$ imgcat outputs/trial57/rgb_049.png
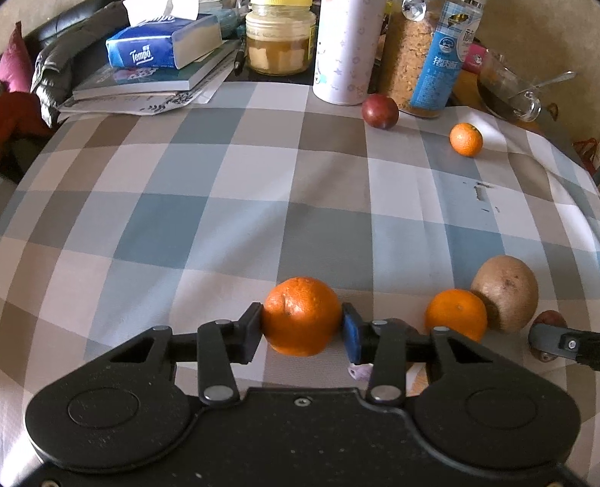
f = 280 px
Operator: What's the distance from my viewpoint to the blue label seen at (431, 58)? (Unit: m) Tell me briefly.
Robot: About 0.220 m.
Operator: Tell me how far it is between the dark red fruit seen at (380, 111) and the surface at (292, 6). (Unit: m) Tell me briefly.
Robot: Estimated: 0.169 m.
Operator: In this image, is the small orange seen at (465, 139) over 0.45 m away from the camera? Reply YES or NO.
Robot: NO
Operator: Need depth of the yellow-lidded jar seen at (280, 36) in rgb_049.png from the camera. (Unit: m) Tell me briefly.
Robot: About 0.271 m from the camera.
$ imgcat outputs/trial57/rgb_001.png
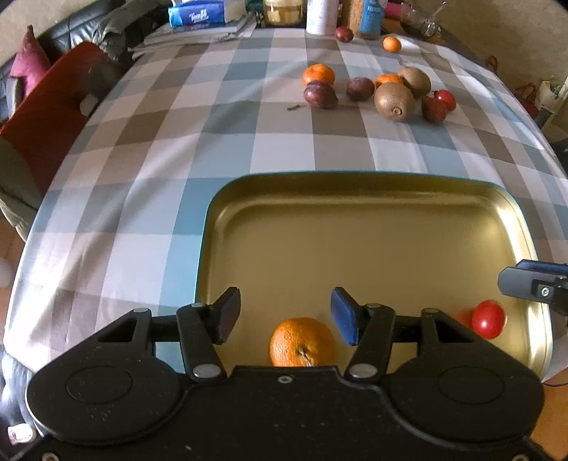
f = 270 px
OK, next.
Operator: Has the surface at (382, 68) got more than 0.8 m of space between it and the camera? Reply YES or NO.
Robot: NO
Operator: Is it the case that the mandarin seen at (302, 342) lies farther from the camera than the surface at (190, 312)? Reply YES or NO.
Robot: YES
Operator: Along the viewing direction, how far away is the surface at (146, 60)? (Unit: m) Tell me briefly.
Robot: Maybe 0.414 m.
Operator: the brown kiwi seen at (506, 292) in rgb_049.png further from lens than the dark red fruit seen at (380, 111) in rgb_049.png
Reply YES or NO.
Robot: NO
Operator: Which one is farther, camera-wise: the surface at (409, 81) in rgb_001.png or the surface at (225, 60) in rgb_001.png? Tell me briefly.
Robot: The surface at (225, 60) in rgb_001.png, by depth.
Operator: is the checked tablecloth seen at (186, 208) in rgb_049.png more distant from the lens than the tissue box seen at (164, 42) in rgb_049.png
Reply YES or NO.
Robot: NO
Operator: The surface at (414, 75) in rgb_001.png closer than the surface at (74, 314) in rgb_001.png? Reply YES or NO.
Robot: NO
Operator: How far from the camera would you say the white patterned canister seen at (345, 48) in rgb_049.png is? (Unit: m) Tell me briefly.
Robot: 0.233 m from the camera.
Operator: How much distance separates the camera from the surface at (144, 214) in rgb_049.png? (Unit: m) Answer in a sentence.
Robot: The camera is 0.205 m from the surface at (144, 214) in rgb_049.png.
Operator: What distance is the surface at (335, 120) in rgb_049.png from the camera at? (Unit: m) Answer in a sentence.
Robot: I'd say 0.275 m.
